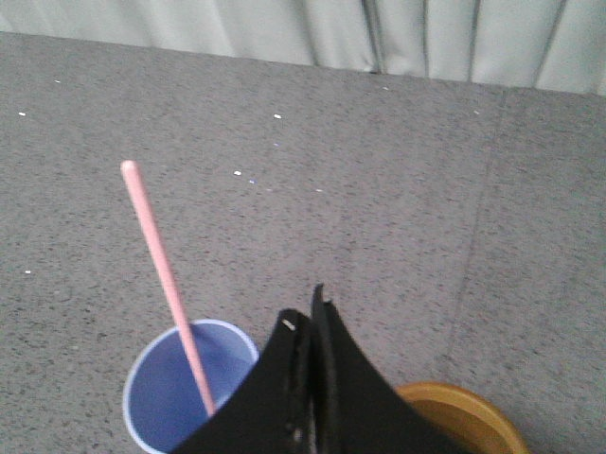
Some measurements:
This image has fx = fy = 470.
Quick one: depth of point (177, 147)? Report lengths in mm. I'd say 546 millimeters.
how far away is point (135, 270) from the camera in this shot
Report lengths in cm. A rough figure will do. Maybe 45 centimeters.
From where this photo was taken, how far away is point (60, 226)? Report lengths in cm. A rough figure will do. About 49 centimeters from the camera.
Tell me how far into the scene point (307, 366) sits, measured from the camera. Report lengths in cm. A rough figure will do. The depth is 9 centimeters.
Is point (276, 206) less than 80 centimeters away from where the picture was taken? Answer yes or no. Yes.
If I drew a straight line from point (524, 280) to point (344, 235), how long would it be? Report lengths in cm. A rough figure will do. The distance is about 16 centimeters.
